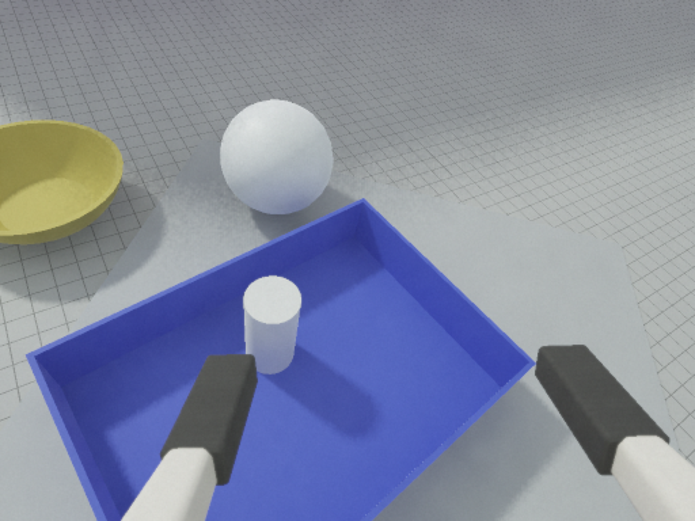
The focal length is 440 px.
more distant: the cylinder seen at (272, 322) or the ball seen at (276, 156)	The ball.
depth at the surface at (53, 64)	348 mm.
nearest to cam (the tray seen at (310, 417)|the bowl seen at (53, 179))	The tray.
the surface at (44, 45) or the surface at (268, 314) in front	The surface at (268, 314).
